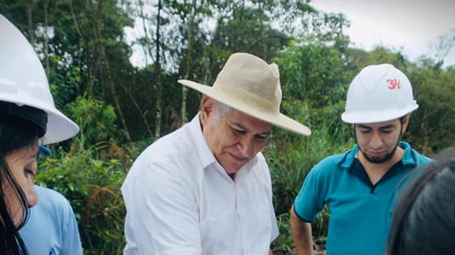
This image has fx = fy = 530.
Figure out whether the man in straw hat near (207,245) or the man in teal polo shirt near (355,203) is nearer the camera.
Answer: I'd say the man in straw hat.
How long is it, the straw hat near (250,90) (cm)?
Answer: That's around 36.1 centimeters.
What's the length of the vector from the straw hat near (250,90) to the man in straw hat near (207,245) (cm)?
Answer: 41.3 centimeters or so.
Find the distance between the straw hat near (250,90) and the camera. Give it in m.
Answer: It's roughly 1.352 meters from the lens.
